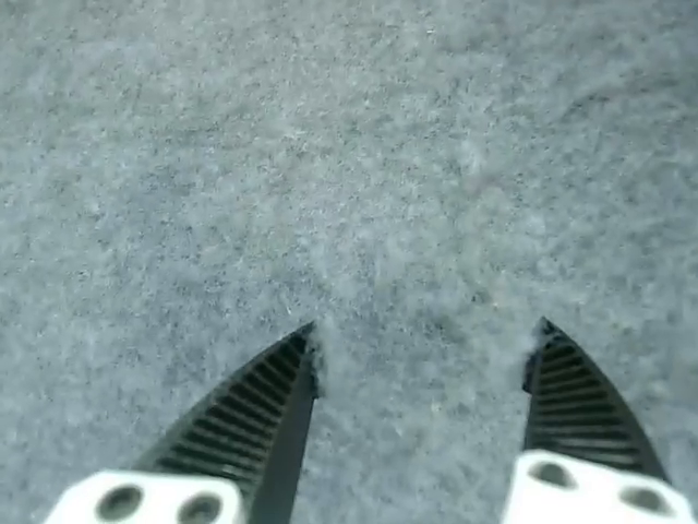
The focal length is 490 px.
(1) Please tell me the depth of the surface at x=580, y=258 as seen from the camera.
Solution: 15 centimetres.
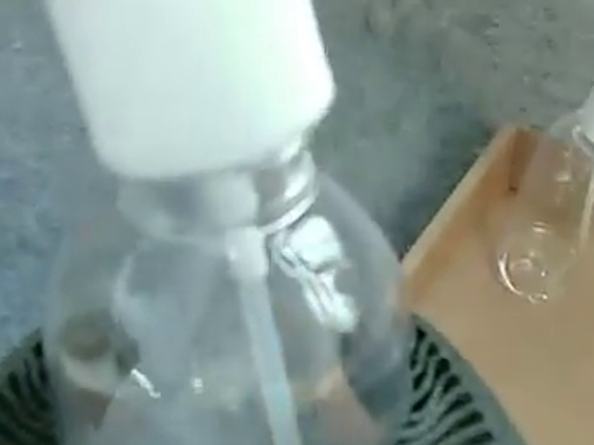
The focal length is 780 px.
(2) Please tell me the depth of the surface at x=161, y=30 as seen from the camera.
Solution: 7 centimetres.
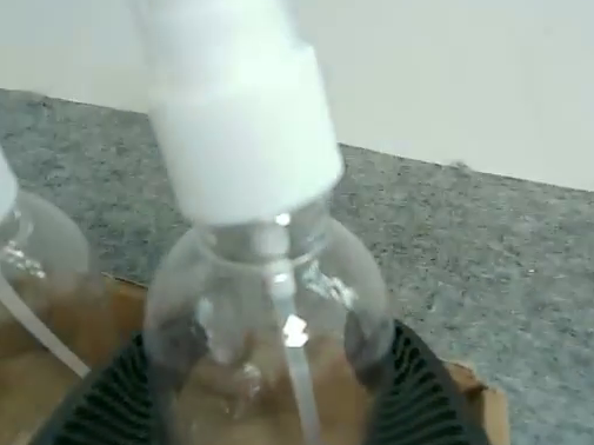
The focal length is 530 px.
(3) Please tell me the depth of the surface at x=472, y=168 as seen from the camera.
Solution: 27 centimetres.
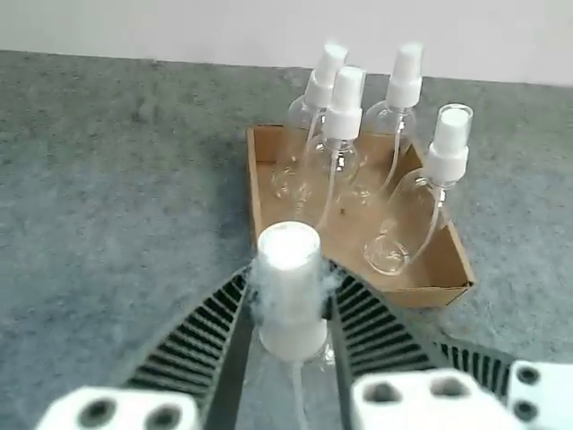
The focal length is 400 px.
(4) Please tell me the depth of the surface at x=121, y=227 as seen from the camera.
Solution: 30 centimetres.
